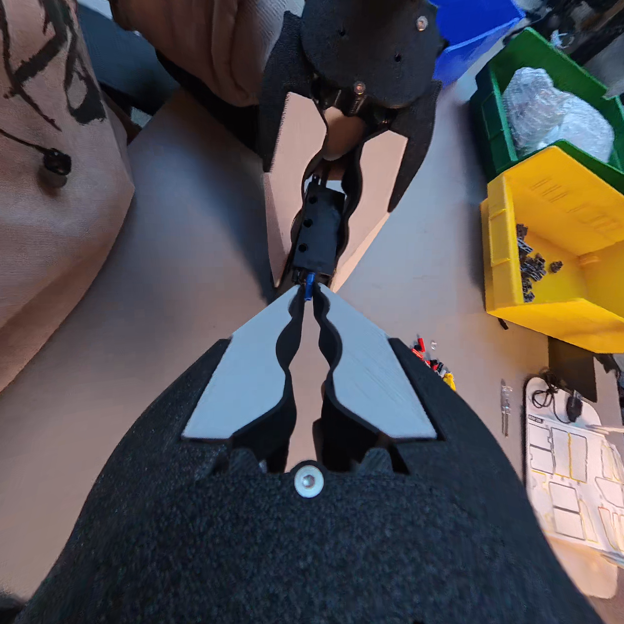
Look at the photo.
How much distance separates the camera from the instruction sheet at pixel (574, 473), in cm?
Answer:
32.4 cm
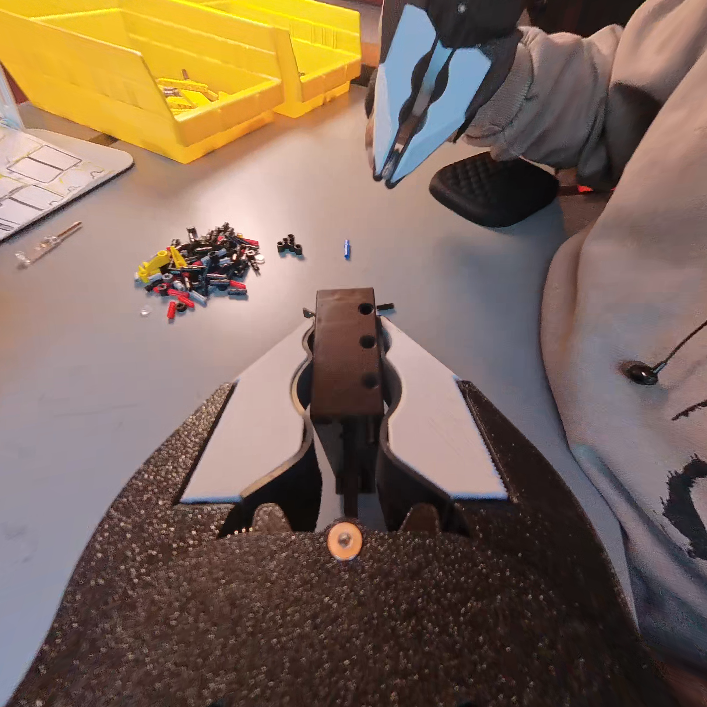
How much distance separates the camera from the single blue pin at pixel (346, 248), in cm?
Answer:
30.3 cm
